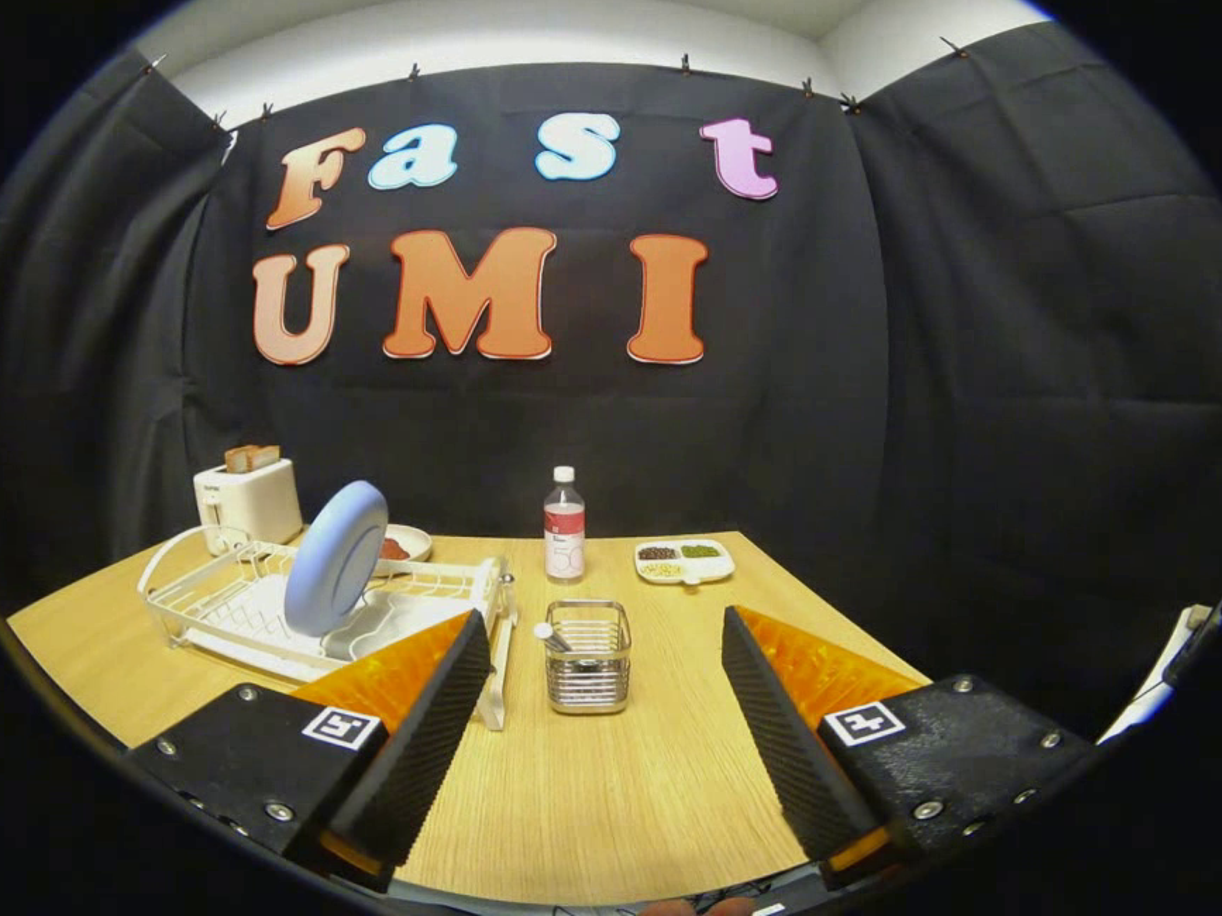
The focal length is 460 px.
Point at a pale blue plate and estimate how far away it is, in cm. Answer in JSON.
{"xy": [336, 557], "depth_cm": 34.0}
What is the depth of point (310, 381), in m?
0.866
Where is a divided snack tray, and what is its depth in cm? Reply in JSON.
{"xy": [684, 560], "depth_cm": 68.6}
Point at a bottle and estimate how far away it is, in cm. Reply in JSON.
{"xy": [563, 524], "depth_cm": 62.3}
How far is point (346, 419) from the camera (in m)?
0.878
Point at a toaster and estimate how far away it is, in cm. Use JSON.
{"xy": [247, 498], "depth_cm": 56.6}
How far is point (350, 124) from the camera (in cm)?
79.5
